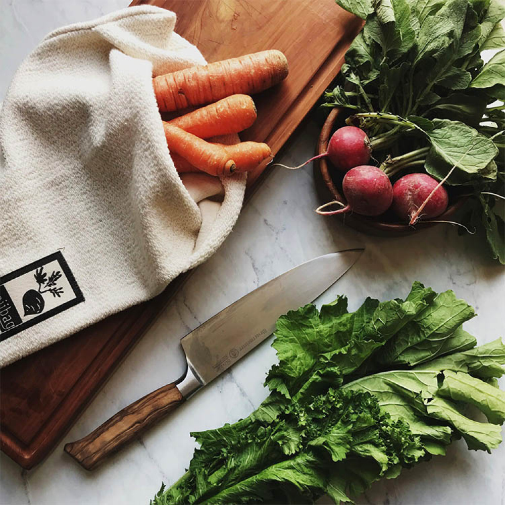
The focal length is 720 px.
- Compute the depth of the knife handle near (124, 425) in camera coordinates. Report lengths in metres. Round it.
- around 0.65 metres
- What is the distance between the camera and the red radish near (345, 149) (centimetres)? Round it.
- around 65 centimetres
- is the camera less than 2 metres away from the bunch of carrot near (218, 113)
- yes
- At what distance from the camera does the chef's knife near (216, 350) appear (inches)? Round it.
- around 26 inches
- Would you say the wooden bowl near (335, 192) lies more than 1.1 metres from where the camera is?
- no
